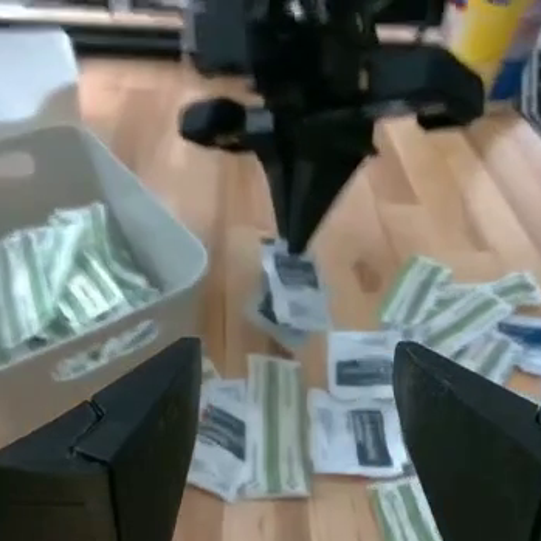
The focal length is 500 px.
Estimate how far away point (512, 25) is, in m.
0.522
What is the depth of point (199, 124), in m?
0.328
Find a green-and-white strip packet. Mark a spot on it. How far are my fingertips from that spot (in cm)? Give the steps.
Where the fingertips would meet: pixel (307, 373), depth: about 11.0 cm
Green-and-white strip packet: pixel (276, 394), depth: about 30.3 cm
Ahead = object depth - fingertip depth = 30.3 - 11.0 = 19.3 cm
Right of the fingertips: about 0.0 cm
Down from the fingertips: about 4.7 cm
Total distance = sqrt(ahead^2 + right^2 + down^2) = sqrt(19.3^2 + 0.0^2 + 4.7^2) = 19.9 cm
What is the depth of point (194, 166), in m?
0.483
